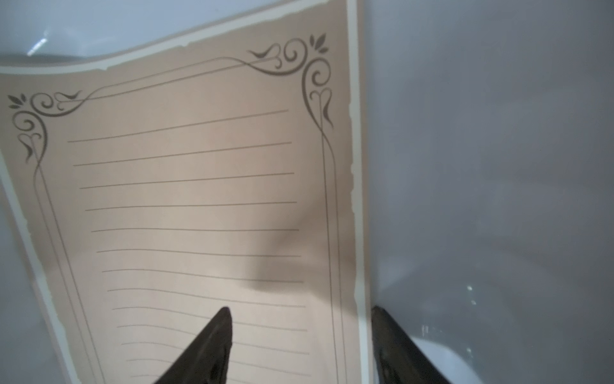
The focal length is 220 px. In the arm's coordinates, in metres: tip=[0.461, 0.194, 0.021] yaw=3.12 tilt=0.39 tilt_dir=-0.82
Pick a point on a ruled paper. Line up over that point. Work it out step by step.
Ruled paper: pixel (182, 181)
Going straight down, the gripper lands at: (303, 311)
Gap right in the image: about -0.060 m
Gap up in the image: about 0.053 m
Image right, in the arm's axes = (cos(yaw), sin(yaw)) = (cos(3.12), sin(3.12)) = (-1.000, 0.022)
Image up, in the arm's axes = (-sin(yaw), cos(yaw)) = (-0.022, -1.000)
Move = gap right * image right + gap up * image up = -0.060 * (-1.000, 0.022) + 0.053 * (-0.022, -1.000) = (0.059, -0.054) m
Goal = tip + move = (0.461, 0.194) + (0.059, -0.054) = (0.520, 0.140) m
Length of the move = sqrt(0.059^2 + (-0.054)^2) = 0.080 m
Lined up already (within 0.02 m)? 0.080 >= 0.02, so no
